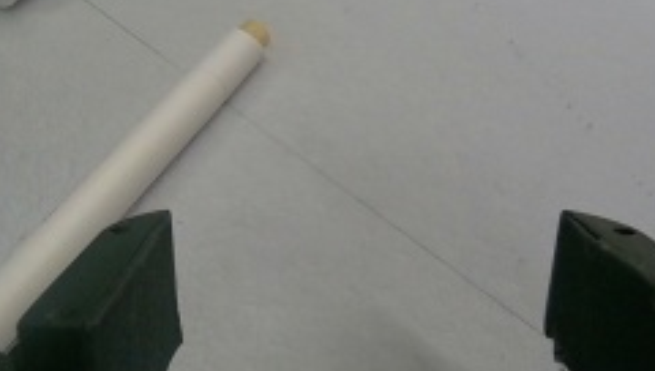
closer one (the point at (151,72), the point at (304,320))	The point at (304,320)
shallower of the point at (328,306) and the point at (533,148)	The point at (328,306)
the point at (416,173) z distance from camera	165 mm
